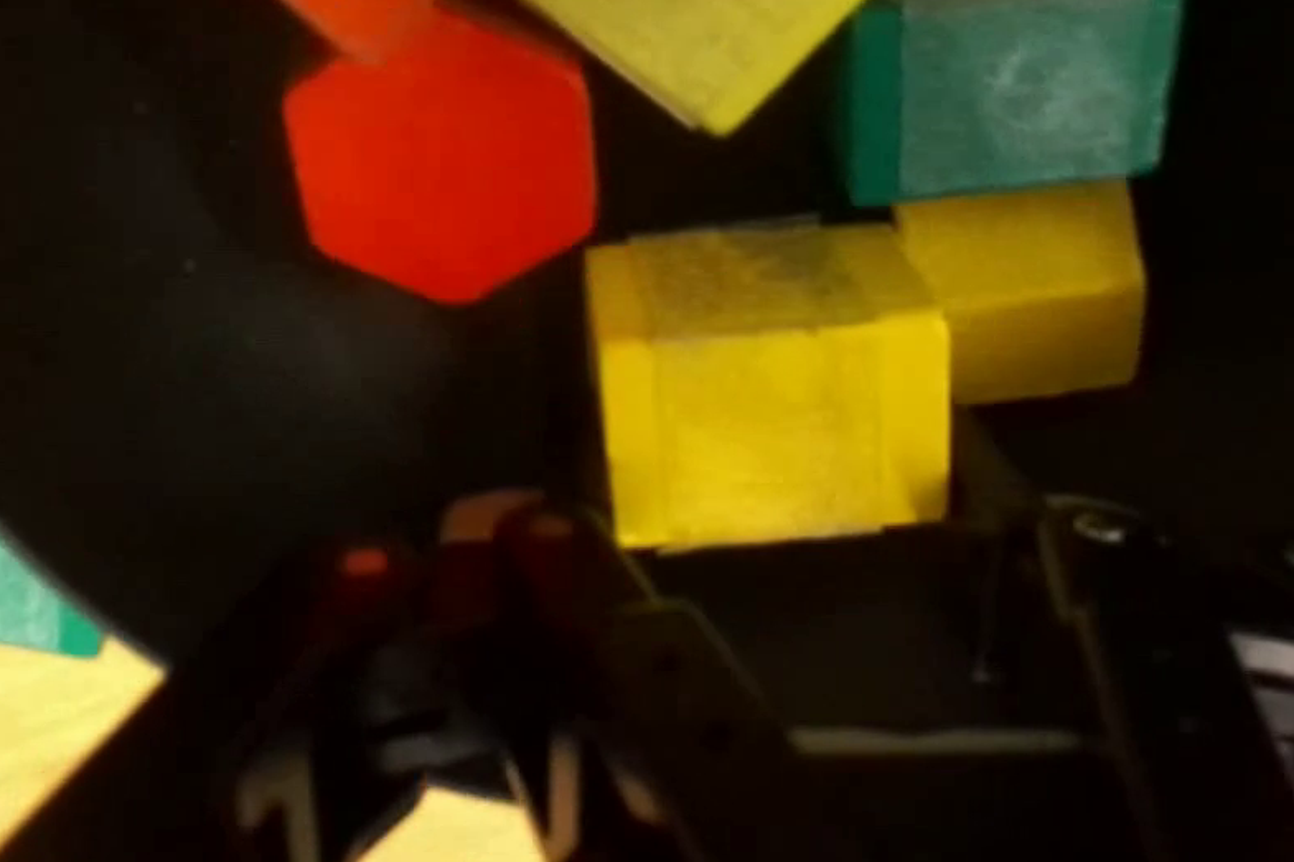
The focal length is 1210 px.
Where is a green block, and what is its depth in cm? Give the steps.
Pixel: (1031, 84)
Opposite edges: (835, 88), (1178, 50)
Apparent size = sqrt((1178 - 835)^2 + (88 - 50)^2) = 345 px
True size: about 3.8 cm
Distance = focal length * true size / apparent size = 1210 * 3.8 / 345 = 13.3 cm
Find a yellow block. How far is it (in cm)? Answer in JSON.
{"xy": [775, 431], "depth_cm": 14.0}
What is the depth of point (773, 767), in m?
0.08
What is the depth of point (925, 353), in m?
0.14
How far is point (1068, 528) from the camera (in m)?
0.13
